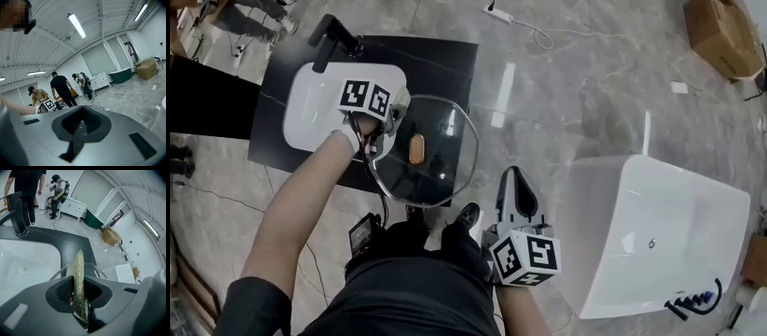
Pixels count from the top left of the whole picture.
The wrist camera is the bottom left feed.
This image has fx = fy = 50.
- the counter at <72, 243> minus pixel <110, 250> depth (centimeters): -206.0
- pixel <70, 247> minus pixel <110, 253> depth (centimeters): -194.7
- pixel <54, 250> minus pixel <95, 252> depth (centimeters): -141.4
